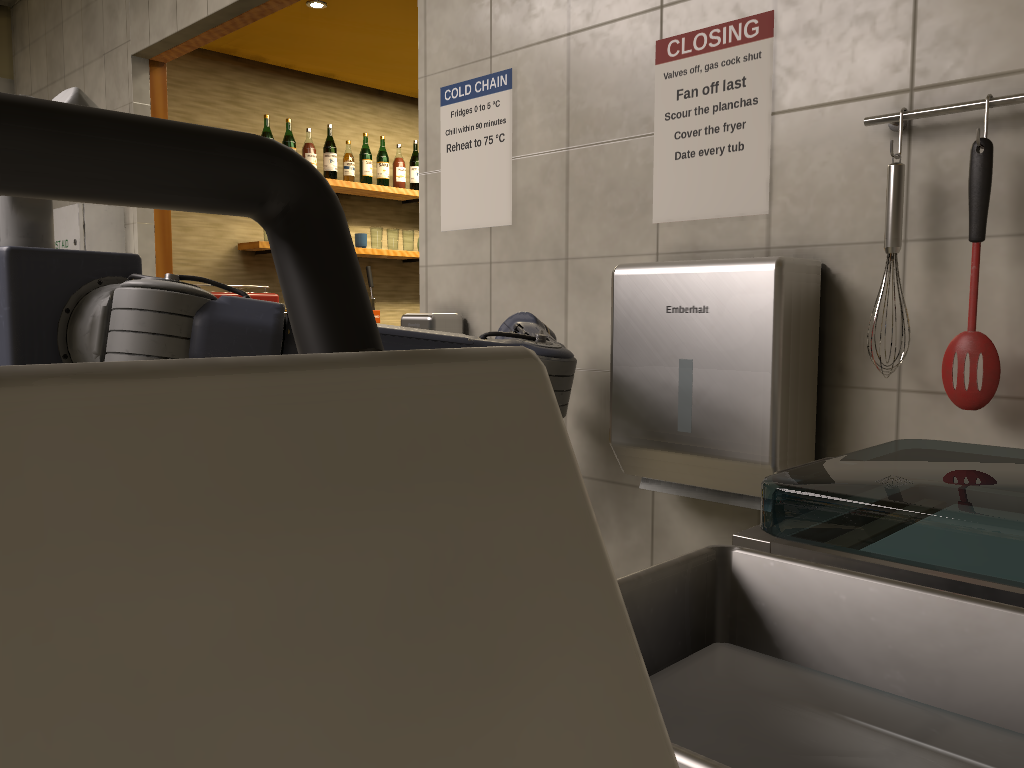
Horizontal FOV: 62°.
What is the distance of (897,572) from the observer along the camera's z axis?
2.244 ft

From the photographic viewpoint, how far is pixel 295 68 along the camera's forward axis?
4.64 metres

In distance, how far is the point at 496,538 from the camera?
172 millimetres

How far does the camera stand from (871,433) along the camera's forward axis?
1.19m

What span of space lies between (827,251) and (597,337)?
0.44 metres

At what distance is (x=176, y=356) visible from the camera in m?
0.89

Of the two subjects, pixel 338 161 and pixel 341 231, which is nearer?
pixel 341 231

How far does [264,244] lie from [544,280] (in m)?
3.10

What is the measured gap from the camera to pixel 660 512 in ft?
4.75

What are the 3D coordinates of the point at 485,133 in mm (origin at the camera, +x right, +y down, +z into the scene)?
(-53, -497, 1686)

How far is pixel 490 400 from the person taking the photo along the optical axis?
0.610 feet

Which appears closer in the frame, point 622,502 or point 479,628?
point 479,628

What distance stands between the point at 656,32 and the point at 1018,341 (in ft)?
2.42

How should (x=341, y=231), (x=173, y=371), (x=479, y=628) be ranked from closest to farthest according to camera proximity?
(x=173, y=371)
(x=479, y=628)
(x=341, y=231)

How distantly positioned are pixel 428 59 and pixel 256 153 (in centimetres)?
174.4

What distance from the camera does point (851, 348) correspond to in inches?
47.33

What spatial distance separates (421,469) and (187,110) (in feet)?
15.12

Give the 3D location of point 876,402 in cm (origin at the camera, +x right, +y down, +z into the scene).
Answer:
(50.7, 2.6, 118.2)

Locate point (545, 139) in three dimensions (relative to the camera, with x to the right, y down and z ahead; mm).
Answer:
(62, -455, 1579)

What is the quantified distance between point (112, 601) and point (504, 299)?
1.57 m

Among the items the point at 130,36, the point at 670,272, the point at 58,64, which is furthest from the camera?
the point at 58,64

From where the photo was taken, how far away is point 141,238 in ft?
9.51

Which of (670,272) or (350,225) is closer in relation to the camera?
(670,272)
